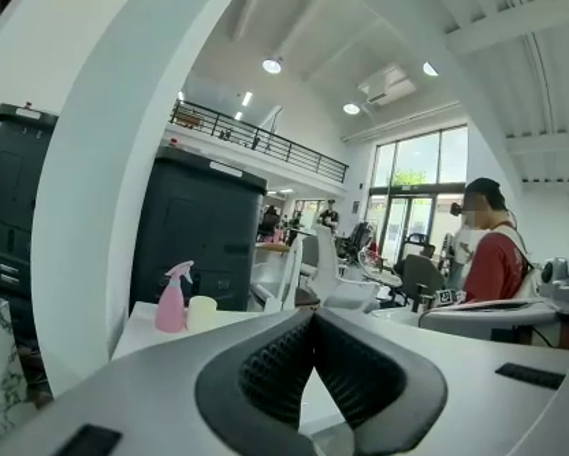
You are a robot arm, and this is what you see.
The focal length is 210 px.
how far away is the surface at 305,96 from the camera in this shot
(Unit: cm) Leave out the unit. 622
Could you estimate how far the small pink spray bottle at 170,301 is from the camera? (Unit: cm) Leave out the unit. 56
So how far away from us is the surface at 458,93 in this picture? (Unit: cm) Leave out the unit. 128
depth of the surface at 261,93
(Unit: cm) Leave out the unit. 581
